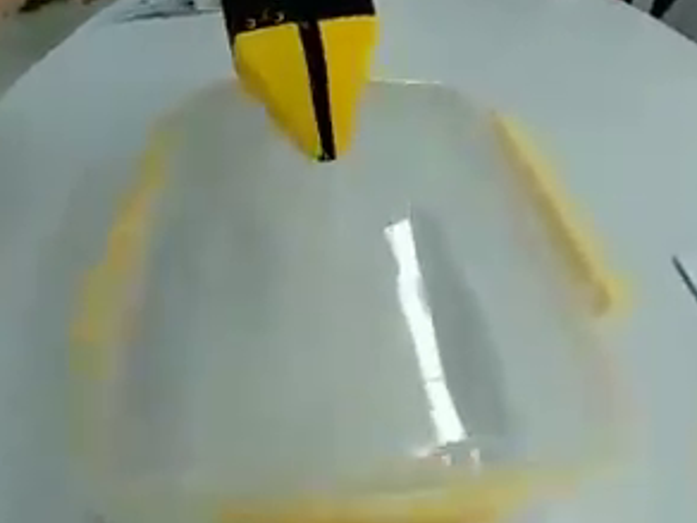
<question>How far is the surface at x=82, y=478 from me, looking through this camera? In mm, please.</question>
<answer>164 mm</answer>
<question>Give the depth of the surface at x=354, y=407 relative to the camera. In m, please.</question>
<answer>0.190 m</answer>
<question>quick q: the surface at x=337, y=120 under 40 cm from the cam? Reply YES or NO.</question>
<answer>YES</answer>
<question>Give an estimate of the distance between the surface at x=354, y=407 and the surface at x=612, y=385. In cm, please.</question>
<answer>11.8 cm</answer>
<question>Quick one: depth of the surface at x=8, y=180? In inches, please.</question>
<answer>12.7 in</answer>
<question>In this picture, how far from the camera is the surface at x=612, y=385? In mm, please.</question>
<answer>202 mm</answer>
